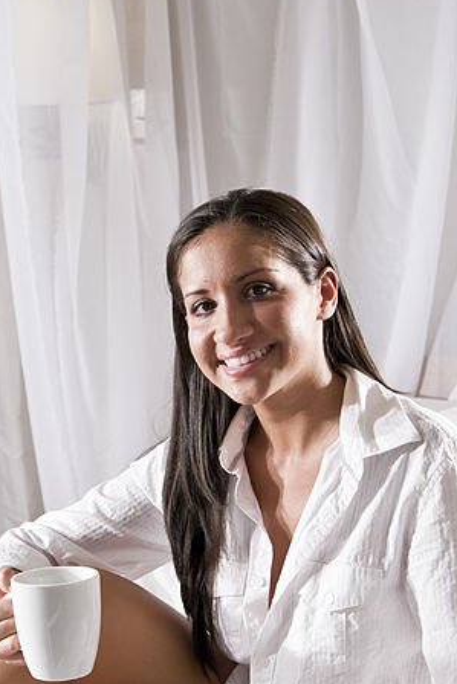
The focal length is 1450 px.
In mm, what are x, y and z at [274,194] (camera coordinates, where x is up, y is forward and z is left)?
(169, 1712, -52)

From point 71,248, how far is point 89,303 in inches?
4.4

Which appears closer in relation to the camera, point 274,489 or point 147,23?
point 274,489

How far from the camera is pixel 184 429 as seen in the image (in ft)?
5.91

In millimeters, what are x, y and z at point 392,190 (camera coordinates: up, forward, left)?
(273, 2698, -295)

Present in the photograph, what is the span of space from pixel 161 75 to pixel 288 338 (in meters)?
1.26

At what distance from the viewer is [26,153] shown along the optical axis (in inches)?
108

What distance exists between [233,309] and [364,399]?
180mm

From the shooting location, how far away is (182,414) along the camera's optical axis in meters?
1.81

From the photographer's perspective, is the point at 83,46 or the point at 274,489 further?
the point at 83,46

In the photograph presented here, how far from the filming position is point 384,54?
8.77 ft

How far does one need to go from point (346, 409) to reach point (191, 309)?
21 centimetres

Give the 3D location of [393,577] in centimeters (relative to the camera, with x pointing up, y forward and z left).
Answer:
(-26, 157, -18)

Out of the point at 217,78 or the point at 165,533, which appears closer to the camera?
the point at 165,533

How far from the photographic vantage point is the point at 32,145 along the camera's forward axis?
2.74m

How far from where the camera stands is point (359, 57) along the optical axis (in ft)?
8.96

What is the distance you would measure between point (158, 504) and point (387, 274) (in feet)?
3.39

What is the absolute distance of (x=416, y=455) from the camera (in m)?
1.57

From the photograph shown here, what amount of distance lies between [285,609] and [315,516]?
117mm

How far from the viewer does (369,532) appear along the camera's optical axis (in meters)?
1.58

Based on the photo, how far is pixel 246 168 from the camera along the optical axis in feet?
9.39
